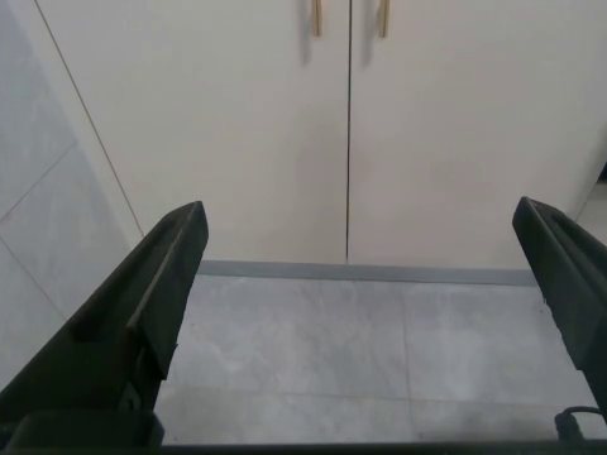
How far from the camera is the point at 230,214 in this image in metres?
0.771

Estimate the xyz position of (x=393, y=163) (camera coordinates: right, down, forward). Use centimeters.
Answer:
(14.9, -10.3, 66.6)

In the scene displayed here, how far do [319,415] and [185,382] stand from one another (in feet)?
0.865

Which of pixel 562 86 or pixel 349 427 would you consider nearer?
pixel 562 86

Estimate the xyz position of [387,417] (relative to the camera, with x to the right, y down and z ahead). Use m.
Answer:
(0.150, 0.340, 0.710)

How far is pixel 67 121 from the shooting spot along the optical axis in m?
0.664

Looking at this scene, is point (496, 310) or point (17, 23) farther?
point (496, 310)

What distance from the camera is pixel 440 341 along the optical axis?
2.640 ft

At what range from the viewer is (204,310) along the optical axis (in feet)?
2.962

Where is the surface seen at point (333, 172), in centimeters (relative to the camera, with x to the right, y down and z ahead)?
(5.1, -9.1, 68.9)

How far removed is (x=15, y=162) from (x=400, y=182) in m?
0.563

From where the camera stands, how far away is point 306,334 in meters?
0.845

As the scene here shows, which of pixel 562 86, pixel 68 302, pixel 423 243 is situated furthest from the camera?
pixel 423 243

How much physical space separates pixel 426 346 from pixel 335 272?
0.257 m

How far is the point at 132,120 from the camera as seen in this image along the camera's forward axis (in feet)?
2.151

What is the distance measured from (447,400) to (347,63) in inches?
23.58

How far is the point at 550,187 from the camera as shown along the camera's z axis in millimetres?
668

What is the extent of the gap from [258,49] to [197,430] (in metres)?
0.631

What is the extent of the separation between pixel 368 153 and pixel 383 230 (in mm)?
173

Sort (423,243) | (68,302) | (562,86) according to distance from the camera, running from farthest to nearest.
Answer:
(423,243), (68,302), (562,86)

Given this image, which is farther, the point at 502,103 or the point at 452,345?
the point at 452,345

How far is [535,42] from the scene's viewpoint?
1.697ft

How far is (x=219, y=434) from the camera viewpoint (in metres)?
0.715
